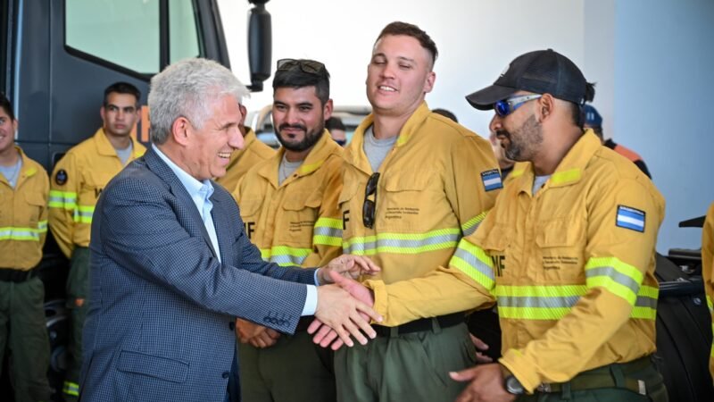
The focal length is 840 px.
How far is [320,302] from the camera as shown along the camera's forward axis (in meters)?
2.70

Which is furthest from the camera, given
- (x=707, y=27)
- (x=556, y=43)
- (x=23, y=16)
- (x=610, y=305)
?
(x=556, y=43)

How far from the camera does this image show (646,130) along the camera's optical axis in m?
6.77

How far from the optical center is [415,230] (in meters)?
2.95

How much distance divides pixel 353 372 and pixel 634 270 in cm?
109

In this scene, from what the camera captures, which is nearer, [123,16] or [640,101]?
[123,16]

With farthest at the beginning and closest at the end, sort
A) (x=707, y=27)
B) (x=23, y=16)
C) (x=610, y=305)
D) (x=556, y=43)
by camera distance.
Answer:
(x=556, y=43) > (x=707, y=27) > (x=23, y=16) > (x=610, y=305)

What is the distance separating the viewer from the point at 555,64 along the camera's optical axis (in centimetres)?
261

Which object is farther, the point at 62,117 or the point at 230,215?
the point at 62,117

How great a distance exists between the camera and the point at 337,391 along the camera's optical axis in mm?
3092

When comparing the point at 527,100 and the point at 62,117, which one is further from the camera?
the point at 62,117

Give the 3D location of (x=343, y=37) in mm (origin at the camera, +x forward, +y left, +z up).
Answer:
(10453, 172, 2035)

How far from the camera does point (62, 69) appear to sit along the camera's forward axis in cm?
466

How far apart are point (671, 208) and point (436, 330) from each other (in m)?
4.39

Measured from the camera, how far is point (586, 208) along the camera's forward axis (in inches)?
95.2

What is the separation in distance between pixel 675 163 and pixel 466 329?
4.34 meters

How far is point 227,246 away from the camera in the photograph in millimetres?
2750

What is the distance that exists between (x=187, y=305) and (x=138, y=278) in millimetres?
167

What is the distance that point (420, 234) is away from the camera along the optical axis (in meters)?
2.95

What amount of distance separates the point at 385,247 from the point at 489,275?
0.40m

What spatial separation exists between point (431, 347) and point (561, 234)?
0.70 meters

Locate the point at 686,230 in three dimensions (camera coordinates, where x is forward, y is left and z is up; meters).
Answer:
(6.82, -2.67, -0.24)

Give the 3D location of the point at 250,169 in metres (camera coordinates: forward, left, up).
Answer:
(3.96, 0.50, 0.15)
